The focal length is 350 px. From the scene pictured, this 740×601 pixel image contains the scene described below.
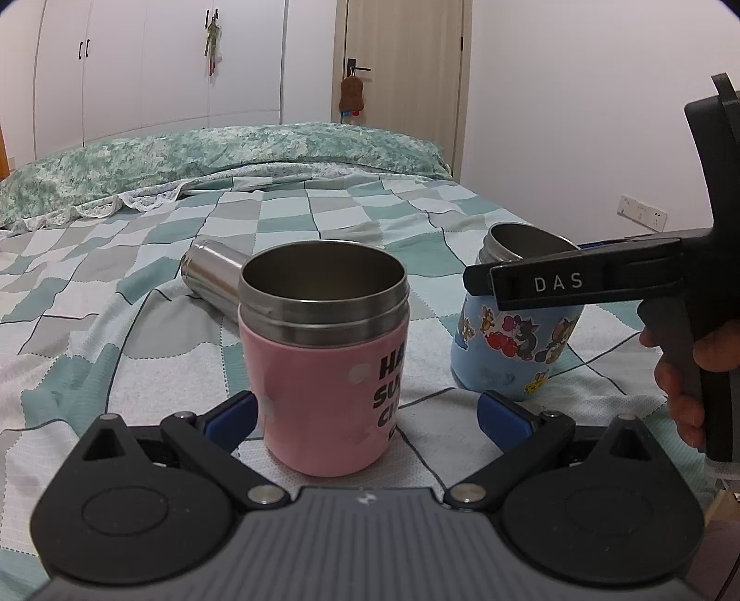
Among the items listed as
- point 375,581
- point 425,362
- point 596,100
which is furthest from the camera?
point 596,100

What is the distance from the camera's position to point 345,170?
2.764ft

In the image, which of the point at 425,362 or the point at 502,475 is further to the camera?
the point at 425,362

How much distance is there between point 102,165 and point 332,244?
104.0cm

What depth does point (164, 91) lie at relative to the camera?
1.41 metres

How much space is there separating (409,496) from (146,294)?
34.9cm

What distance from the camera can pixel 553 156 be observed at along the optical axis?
1461 mm

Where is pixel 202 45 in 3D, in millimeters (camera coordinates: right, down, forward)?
(-944, -1472, 1349)

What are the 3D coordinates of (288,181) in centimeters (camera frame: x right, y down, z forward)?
(-20.0, -30.6, 78.6)

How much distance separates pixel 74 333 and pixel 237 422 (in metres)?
0.27

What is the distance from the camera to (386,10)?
60.32 inches

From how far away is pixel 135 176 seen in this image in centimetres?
73.1

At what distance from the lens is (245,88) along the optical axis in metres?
1.58

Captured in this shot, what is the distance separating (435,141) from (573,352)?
2157 mm

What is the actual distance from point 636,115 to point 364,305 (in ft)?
5.14

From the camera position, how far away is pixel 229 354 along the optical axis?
0.851 ft

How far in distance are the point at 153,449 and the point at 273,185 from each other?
78.6cm

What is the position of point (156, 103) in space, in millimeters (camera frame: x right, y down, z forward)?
(-1221, -1163, 1431)

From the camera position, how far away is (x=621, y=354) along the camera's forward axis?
0.27 metres

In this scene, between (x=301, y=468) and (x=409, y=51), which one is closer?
(x=301, y=468)

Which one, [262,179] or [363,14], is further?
[363,14]

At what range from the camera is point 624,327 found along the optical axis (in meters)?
0.30

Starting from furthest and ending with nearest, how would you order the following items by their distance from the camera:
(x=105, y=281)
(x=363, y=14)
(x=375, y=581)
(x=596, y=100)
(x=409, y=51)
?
(x=409, y=51) → (x=363, y=14) → (x=596, y=100) → (x=105, y=281) → (x=375, y=581)
